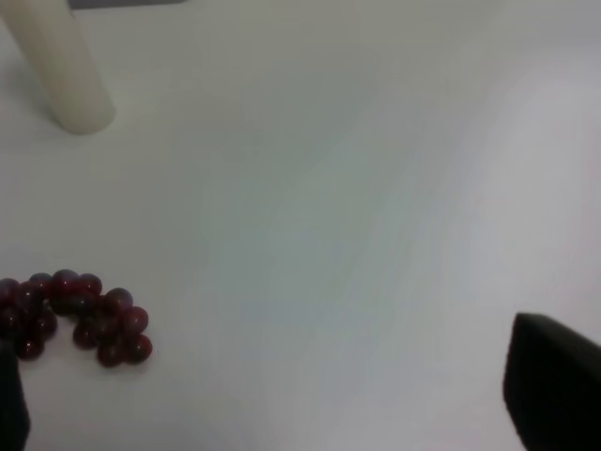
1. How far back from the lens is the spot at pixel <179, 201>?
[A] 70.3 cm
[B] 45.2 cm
B
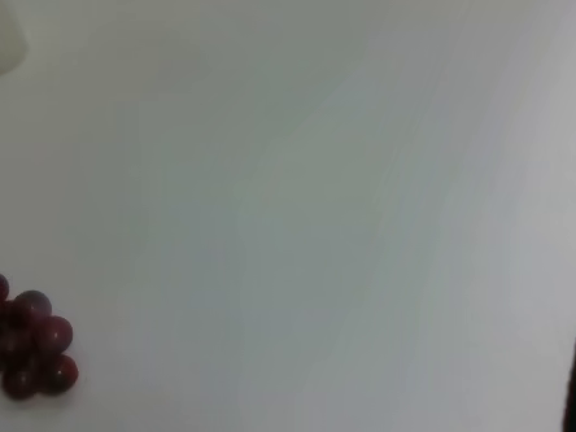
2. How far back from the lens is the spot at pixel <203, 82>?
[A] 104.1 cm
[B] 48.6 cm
B
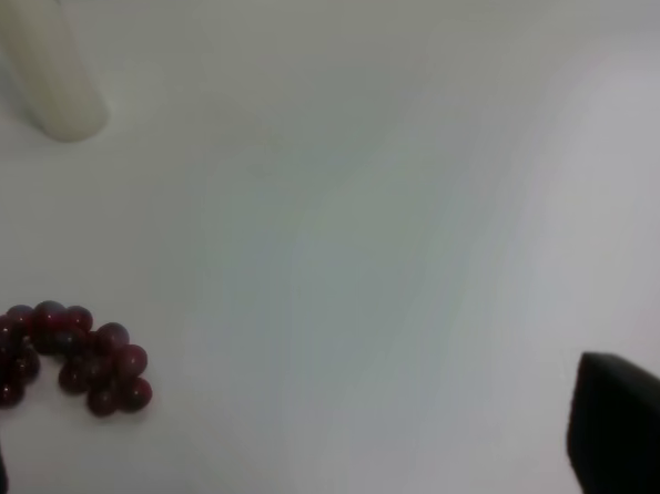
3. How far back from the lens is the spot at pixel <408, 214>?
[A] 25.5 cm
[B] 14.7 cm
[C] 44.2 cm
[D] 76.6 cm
C
